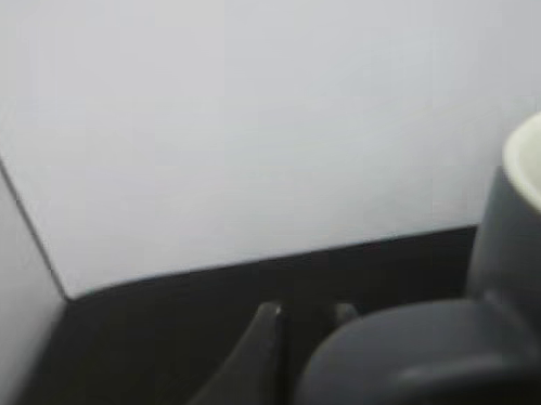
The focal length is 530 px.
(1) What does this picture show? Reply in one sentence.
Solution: A blurry close-up shows a dark grey, rounded object with a pale rim on the right, dark gripper fingers at the bottom, and a black surface in front of a plain whitish background.
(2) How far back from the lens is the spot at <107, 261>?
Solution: 425 millimetres
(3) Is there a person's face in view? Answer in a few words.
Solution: No, no face is visible.
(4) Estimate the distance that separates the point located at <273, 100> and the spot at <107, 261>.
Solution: 185 millimetres
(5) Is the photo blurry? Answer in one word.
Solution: Yes
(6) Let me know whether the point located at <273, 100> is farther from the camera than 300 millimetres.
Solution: yes
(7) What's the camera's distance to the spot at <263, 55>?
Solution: 348 millimetres
